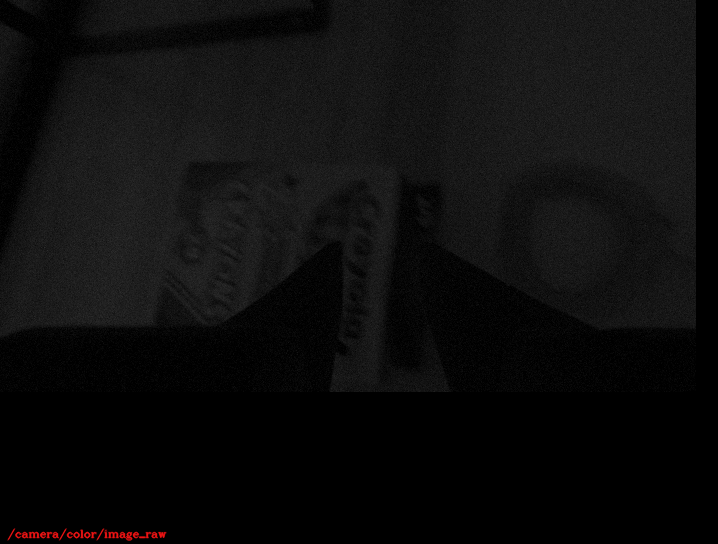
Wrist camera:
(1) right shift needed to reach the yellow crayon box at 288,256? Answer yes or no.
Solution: no
